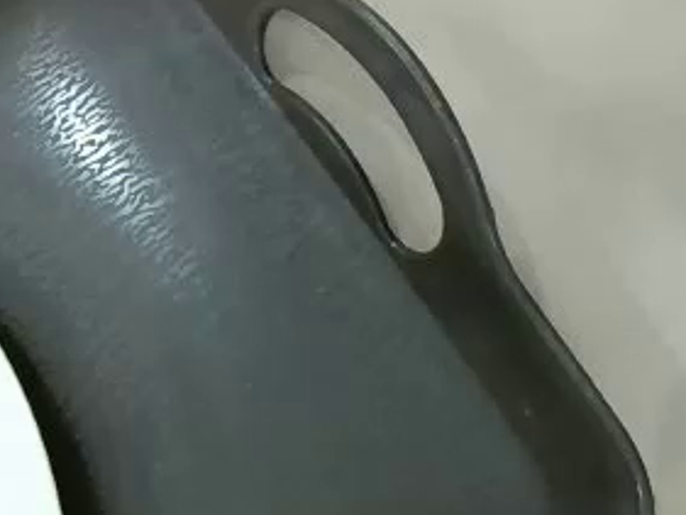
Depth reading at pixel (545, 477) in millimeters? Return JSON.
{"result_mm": 228}
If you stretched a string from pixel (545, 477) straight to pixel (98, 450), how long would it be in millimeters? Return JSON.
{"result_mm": 127}
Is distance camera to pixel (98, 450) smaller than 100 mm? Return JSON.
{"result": false}
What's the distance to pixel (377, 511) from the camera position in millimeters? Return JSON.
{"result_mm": 233}
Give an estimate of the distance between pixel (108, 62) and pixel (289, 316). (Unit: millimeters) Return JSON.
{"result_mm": 106}
